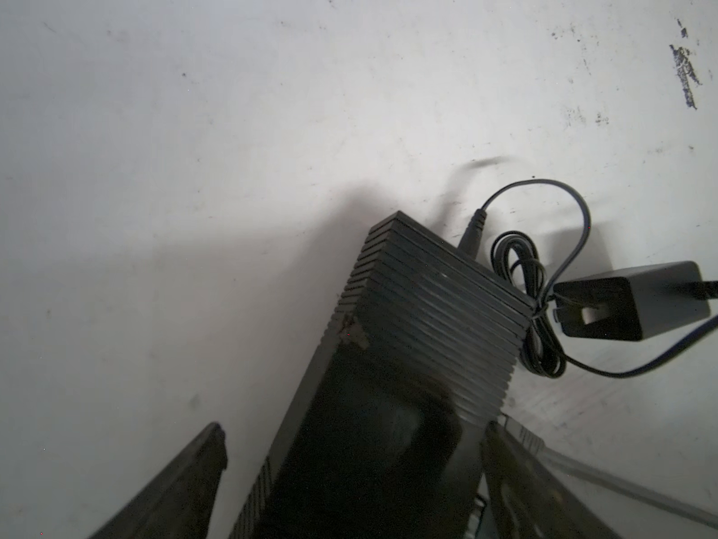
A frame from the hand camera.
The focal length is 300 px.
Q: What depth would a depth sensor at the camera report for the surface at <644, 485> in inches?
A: Around 6.4 inches
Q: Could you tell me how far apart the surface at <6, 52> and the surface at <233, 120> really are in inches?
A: Around 2.9 inches
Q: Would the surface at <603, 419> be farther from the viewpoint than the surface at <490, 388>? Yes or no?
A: Yes
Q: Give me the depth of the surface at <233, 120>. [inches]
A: Around 4.7 inches
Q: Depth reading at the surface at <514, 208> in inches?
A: Around 6.2 inches
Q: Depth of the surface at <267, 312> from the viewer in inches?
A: Around 4.5 inches
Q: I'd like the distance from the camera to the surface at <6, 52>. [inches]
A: Around 3.9 inches
